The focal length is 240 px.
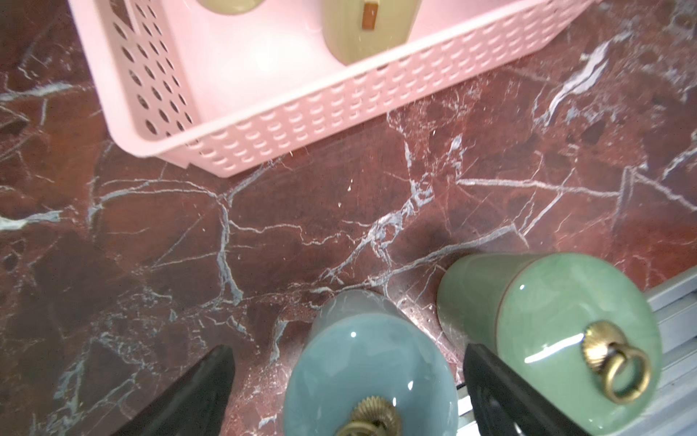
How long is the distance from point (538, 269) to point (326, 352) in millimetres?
108

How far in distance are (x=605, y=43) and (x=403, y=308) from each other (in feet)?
0.991

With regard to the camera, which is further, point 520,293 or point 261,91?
point 261,91

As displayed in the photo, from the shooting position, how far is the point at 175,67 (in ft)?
0.646

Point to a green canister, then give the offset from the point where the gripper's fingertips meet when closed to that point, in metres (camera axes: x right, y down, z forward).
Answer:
(547, 321), offset (0.092, -0.005, 0.017)

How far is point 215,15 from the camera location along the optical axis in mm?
217

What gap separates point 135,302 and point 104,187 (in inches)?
3.64

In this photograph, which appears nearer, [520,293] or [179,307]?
[520,293]

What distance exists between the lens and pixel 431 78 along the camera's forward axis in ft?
0.606

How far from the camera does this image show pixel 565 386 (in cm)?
10.8

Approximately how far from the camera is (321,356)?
4.22 inches

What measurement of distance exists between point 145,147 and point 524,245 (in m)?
0.272

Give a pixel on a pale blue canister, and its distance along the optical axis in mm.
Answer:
[369,362], 104 mm

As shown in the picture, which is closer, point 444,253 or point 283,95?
point 283,95

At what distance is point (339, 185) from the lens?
0.208 m

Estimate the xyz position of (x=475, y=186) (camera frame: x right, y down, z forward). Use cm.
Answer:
(11.1, -2.5, 21.2)

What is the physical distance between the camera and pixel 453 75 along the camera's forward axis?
0.197 meters

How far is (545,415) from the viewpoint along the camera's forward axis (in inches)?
2.39

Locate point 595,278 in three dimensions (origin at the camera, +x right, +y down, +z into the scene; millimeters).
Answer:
(118, 27, 116)
